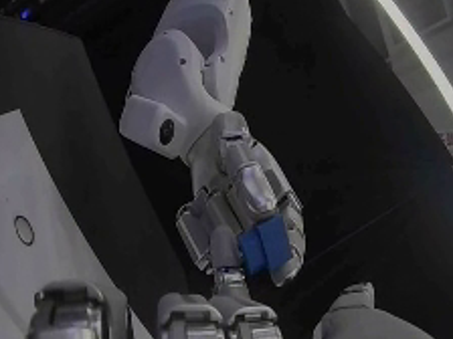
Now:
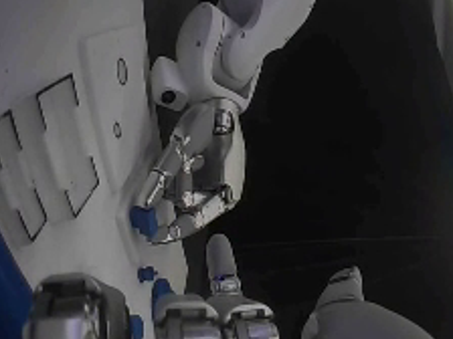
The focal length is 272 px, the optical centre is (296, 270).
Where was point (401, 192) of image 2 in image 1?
[365, 173]
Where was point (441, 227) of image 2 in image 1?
[414, 183]
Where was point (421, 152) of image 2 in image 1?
[369, 123]
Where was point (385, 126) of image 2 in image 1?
[326, 118]
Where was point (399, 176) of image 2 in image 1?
[357, 158]
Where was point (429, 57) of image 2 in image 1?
[344, 29]
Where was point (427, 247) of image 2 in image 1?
[408, 210]
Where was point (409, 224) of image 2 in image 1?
[384, 199]
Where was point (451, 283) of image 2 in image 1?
[444, 230]
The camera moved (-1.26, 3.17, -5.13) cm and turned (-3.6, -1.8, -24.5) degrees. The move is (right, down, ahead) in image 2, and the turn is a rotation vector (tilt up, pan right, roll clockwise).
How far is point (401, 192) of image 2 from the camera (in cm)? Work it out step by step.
In image 1: (365, 173)
Lens distortion: too large to triangulate
Depth ≈ 99.2 cm
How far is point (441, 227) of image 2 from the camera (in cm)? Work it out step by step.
In image 1: (414, 183)
Lens distortion: too large to triangulate
Depth ≈ 101.5 cm
